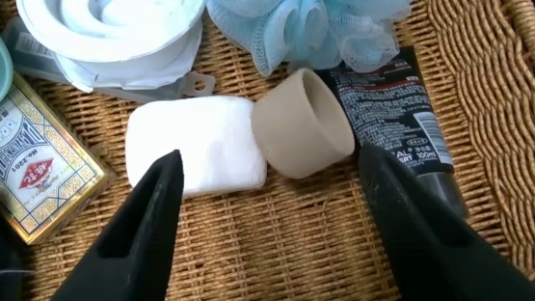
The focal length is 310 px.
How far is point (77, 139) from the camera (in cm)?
19.4
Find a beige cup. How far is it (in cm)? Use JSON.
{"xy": [302, 130], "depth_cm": 15.5}
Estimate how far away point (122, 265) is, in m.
0.072
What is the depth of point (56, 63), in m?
0.203
